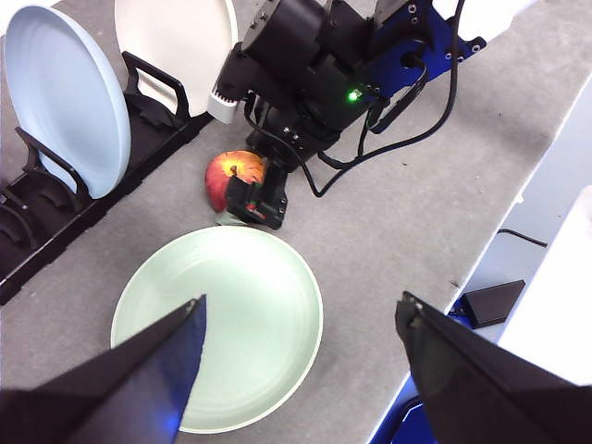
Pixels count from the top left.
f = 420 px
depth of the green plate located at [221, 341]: 41.1 centimeters.
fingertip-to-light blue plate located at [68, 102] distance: 45.0 centimeters.
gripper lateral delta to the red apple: Left: 7.9 centimeters.
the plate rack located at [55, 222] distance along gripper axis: 33.4 centimeters.
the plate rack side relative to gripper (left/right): Left.
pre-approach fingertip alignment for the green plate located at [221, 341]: Left: 8.0 centimeters, down: 18.2 centimeters.
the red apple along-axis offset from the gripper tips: 32.1 centimeters.
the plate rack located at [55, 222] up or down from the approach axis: Down.
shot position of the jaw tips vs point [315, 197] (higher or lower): Lower.
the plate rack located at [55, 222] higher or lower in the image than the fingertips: Higher.
